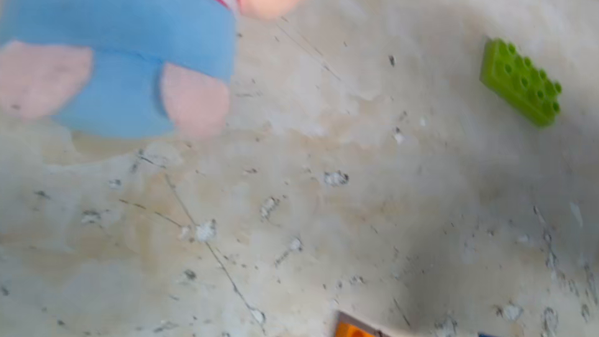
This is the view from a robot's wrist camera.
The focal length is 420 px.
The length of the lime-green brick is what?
approximately 6.9 centimeters

